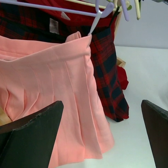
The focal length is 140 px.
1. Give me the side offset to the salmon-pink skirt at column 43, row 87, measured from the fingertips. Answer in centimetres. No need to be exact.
Should be 15 centimeters left.
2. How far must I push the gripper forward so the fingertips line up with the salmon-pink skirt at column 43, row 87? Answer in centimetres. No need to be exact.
Approximately 13 centimeters.
